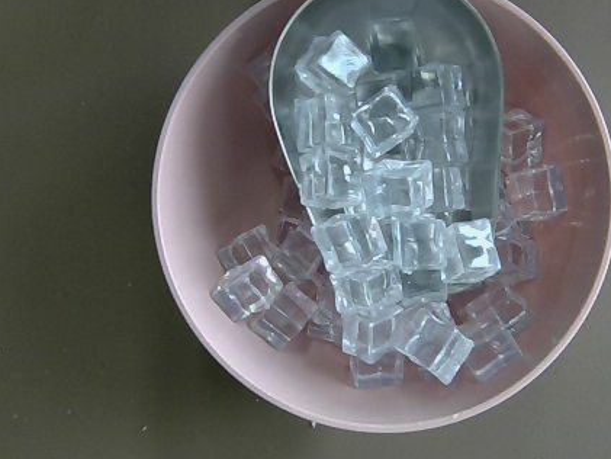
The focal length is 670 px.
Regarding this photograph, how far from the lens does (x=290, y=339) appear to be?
333 mm

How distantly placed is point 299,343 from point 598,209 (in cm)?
15.5

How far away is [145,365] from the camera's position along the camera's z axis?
0.396 meters

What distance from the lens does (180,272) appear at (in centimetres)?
30.4

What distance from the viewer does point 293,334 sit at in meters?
0.334

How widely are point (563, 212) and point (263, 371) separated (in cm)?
16.2

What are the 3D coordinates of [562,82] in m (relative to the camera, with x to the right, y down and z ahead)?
(0.112, -0.064, 0.286)

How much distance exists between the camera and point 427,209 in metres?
0.287

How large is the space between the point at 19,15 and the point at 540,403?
37.5 cm

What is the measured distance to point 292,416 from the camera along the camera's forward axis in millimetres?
385

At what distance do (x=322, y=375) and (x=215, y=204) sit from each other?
0.101m

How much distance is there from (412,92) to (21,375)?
0.923 feet

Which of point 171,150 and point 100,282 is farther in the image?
point 100,282

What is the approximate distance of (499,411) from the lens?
37.1 cm

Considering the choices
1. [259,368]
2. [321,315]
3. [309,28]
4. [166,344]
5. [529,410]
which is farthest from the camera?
[166,344]

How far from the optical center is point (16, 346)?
406 mm

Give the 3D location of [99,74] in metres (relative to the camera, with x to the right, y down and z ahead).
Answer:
(-0.119, -0.090, 0.404)

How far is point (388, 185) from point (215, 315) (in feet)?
0.331

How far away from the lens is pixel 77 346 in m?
0.401

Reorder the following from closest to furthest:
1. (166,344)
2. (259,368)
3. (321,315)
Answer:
(259,368) < (321,315) < (166,344)

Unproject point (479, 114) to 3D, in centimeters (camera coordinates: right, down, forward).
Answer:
(7.4, -4.9, 28.4)

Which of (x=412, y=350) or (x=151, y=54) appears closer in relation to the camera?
(x=412, y=350)

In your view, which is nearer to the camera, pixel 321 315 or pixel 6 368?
pixel 321 315
